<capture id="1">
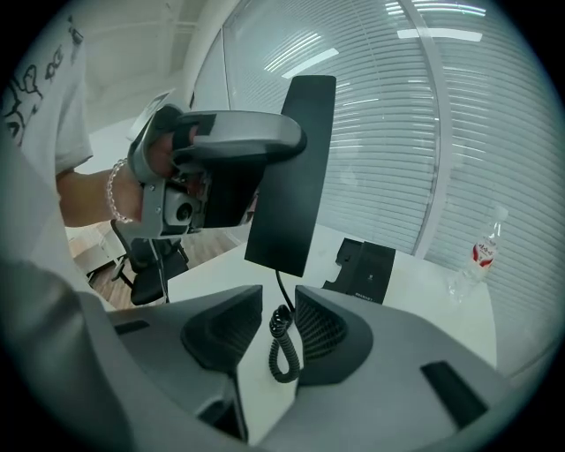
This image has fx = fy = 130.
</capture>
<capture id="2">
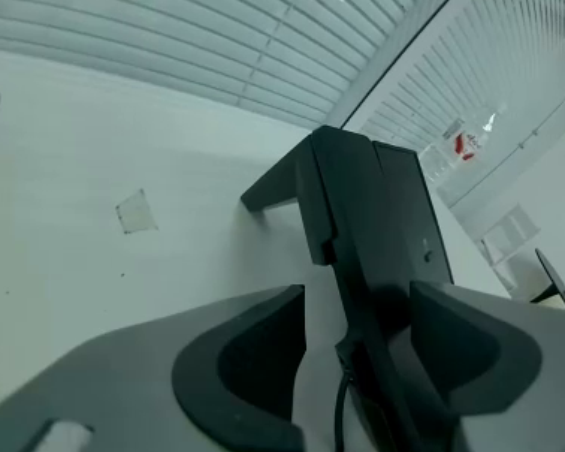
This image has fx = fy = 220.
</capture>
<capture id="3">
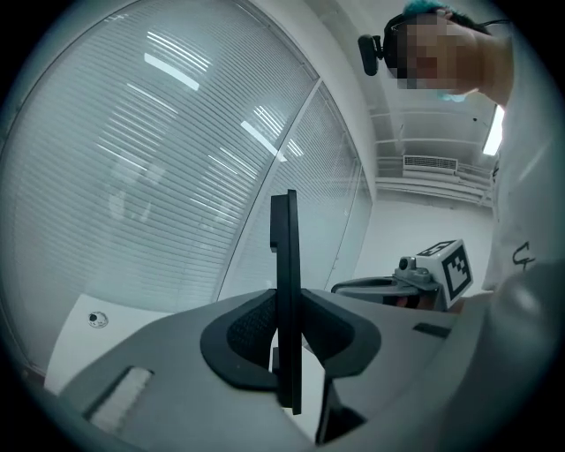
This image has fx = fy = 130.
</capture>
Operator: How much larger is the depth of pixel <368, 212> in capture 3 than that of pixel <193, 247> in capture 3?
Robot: 163.7 centimeters
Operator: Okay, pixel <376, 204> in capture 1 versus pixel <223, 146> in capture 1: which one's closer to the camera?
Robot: pixel <223, 146> in capture 1
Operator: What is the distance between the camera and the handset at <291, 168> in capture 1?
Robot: 11.0 centimeters
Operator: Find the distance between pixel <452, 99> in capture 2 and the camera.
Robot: 35.9 centimeters
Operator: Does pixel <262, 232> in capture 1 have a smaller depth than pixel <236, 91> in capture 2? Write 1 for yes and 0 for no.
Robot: 1
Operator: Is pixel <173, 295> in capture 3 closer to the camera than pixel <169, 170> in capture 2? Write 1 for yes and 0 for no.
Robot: 0
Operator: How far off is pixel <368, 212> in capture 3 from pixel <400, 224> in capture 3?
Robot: 66.6 centimeters
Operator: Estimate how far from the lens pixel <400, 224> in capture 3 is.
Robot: 193.7 centimeters
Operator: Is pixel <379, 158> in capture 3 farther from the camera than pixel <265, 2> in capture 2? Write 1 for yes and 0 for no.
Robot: 1
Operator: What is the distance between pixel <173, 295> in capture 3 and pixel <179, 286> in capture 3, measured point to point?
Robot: 4.6 centimeters
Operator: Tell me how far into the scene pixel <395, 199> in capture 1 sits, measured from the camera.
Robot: 34.7 centimeters
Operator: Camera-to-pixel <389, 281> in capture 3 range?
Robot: 17.6 centimeters
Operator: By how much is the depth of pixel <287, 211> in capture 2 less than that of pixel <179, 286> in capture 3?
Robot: 19.9 centimeters
